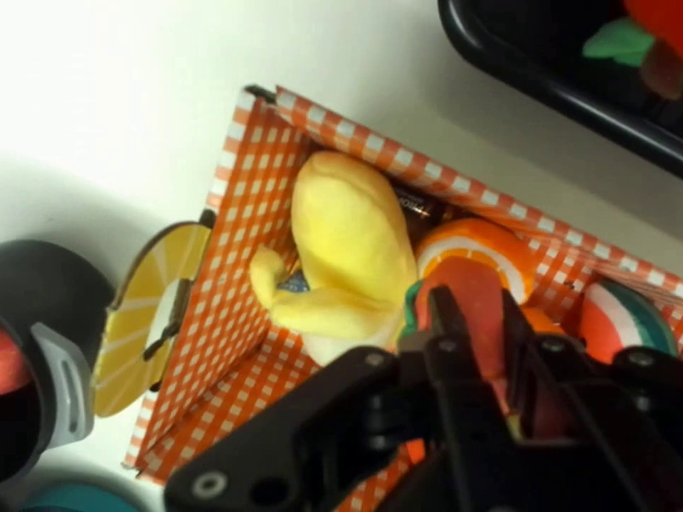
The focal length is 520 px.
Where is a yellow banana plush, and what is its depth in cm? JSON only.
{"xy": [348, 221], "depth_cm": 20.2}
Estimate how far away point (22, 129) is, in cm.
28.5
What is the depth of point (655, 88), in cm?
17.7
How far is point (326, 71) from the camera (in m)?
0.258
